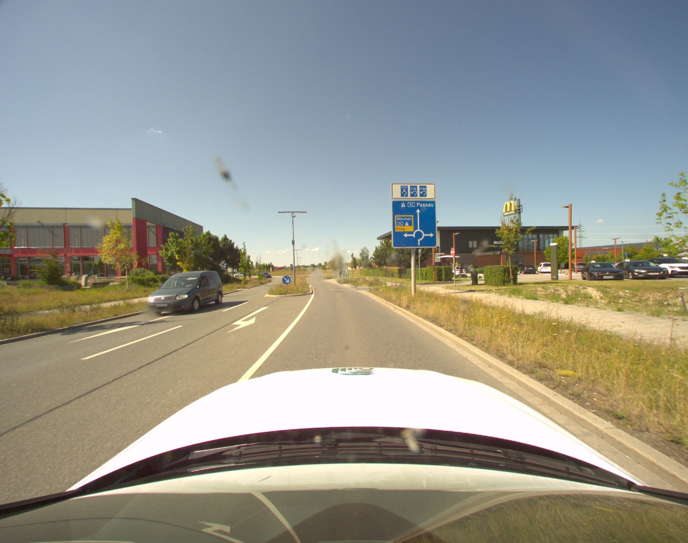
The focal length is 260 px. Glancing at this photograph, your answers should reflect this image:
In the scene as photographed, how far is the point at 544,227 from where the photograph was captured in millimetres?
53693

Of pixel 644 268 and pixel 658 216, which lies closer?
pixel 658 216

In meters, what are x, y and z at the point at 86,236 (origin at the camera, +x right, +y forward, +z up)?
(-38.91, 40.10, 5.24)

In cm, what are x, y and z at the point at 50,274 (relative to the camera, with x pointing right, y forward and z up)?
(-2702, 2448, -23)

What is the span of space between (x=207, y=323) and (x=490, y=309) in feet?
28.5

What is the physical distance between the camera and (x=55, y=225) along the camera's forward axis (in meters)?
39.5

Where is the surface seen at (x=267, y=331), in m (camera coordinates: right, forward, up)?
(-2.02, 6.91, -1.56)

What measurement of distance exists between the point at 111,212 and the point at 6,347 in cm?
4515

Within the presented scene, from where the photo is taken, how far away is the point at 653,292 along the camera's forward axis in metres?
12.6

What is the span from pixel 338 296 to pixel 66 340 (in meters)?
11.5

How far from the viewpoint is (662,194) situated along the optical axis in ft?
30.8

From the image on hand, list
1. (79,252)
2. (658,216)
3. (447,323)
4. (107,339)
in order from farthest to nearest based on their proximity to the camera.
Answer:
(79,252) → (658,216) → (107,339) → (447,323)

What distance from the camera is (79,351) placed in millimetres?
5736

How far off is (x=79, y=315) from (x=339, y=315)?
9.23 m

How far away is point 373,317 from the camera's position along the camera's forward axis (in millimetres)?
8608

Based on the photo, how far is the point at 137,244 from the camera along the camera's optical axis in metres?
36.0

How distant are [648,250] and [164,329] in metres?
71.9

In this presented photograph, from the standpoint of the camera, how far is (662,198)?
9337 mm

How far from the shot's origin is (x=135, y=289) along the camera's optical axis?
1015 inches

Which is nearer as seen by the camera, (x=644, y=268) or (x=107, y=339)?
(x=107, y=339)

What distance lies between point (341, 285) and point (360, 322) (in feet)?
71.0

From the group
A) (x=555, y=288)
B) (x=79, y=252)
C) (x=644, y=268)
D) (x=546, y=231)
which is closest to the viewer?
(x=555, y=288)

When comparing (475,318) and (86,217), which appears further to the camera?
(86,217)
